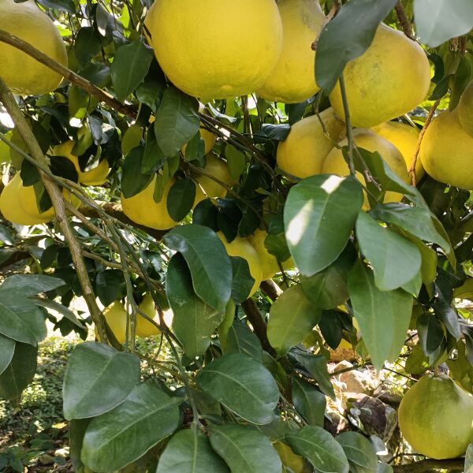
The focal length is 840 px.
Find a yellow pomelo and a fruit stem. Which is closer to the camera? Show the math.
Yellow pomelo: pixel (384, 80), depth ≈ 113.9 cm
Fruit stem: pixel (348, 124), depth ≈ 96.5 cm
Depths: 96.5 < 113.9
Closer to the camera: fruit stem
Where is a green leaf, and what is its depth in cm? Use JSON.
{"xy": [379, 314], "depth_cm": 85.5}
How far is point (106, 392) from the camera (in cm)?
87.1
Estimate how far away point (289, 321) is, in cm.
101.5
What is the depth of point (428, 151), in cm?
133.3
